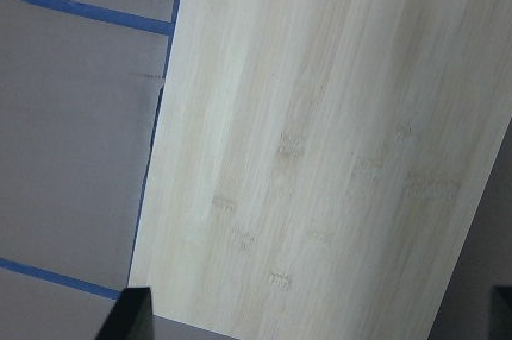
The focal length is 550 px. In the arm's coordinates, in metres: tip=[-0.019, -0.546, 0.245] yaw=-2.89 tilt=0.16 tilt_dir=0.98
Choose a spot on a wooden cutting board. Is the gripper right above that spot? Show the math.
Wooden cutting board: at (345, 77)
Going straight down, the gripper lands at: (333, 110)
Error right in the image ≈ 0.008 m
Error up in the image ≈ 0.024 m
Image right, in the arm's axes = (cos(yaw), sin(yaw)) = (cos(-2.89), sin(-2.89)) = (-0.969, -0.249)
Image up, in the arm's axes = (-sin(yaw), cos(yaw)) = (0.249, -0.969)
Move = error right × image right + error up × image up = 0.008 × (-0.969, -0.249) + 0.024 × (0.249, -0.969) = (-0.002, -0.025) m
New position = tip + move = (-0.019, -0.546) + (-0.002, -0.025) = (-0.021, -0.571) m
Length of the move = √((-0.002)² + (-0.025)²) = 0.025 m
Lined up (within 0.02 m)? 0.025 ≥ 0.02, so no
